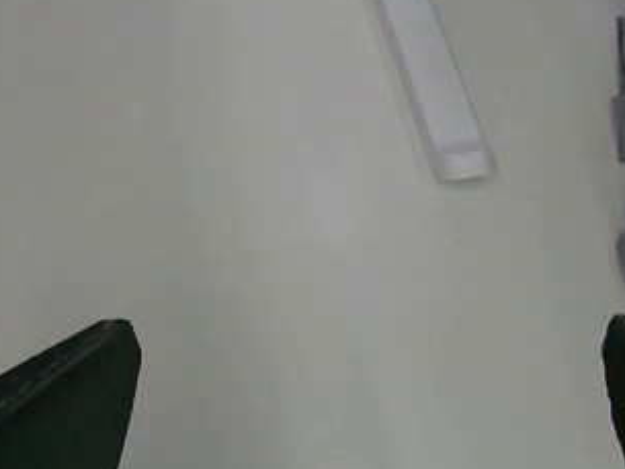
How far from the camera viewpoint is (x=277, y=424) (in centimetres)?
39.3

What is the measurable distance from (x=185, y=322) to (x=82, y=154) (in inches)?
4.65

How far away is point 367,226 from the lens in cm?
44.5

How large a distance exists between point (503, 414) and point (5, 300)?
26.0cm

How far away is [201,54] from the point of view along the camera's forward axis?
49.3 cm

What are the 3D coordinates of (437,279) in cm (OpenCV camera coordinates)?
(6.8, 2.4, 43.3)

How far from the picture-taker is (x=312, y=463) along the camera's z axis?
15.17 inches

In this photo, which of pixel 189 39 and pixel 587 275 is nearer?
pixel 587 275

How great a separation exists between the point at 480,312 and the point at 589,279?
0.220 ft

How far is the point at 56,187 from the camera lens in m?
0.446

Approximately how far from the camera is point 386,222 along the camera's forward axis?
1.467 ft

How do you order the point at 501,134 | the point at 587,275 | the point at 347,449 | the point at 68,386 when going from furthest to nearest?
1. the point at 501,134
2. the point at 587,275
3. the point at 347,449
4. the point at 68,386

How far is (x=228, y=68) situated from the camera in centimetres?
48.9

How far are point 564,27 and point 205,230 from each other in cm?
27.4

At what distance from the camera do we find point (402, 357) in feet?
1.352

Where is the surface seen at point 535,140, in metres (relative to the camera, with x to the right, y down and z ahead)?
(0.135, -0.057, 0.478)

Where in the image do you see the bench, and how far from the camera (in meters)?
[101,50], 0.491 meters

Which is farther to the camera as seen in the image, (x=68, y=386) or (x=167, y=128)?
(x=167, y=128)
